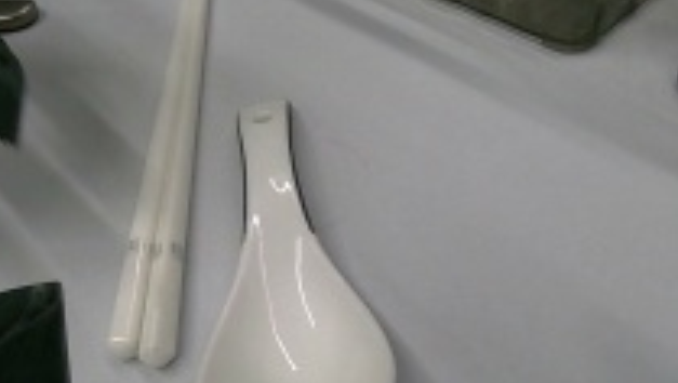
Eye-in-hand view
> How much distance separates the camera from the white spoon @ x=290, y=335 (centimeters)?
17
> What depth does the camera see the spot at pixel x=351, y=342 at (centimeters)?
16
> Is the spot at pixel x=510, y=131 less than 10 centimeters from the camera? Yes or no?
no
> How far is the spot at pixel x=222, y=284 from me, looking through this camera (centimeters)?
18
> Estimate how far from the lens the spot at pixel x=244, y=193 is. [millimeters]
195
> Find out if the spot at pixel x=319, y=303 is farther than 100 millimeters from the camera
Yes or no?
yes
